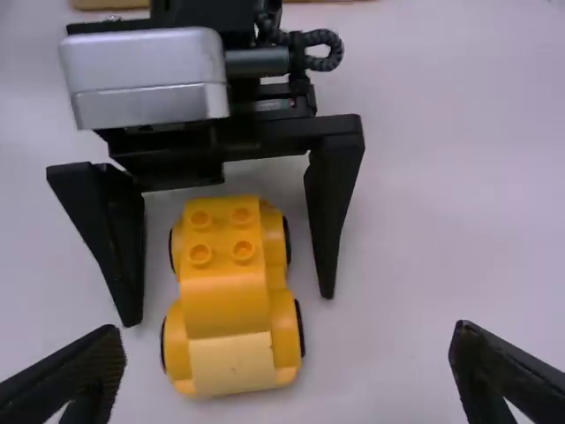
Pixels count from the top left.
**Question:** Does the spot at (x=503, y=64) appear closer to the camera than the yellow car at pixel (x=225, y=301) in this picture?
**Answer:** no

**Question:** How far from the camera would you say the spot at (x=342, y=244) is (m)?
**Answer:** 0.204 m

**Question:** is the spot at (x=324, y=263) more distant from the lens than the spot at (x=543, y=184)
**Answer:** no

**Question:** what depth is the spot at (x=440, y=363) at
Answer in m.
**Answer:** 0.165 m

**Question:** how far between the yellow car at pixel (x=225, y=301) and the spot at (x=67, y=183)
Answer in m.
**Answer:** 0.086 m

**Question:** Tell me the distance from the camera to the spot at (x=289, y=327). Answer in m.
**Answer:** 0.138 m

